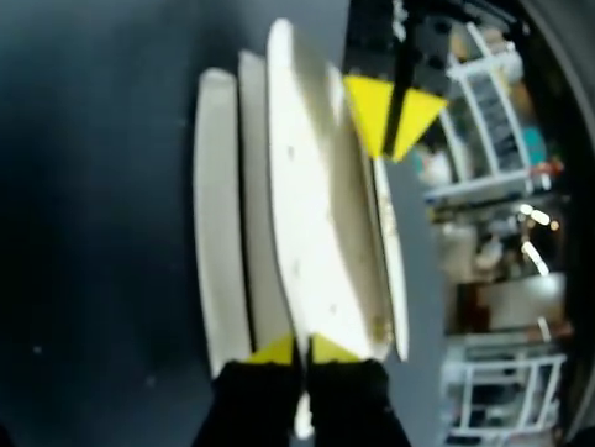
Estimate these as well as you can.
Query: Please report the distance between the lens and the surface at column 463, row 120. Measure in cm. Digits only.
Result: 247
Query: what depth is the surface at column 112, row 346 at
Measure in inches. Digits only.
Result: 3
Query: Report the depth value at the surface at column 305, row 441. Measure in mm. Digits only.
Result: 143
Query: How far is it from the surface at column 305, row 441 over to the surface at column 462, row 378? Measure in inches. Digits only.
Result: 148
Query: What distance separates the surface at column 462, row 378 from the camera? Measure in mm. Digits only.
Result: 2545
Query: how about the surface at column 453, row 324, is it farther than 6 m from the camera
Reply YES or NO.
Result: NO
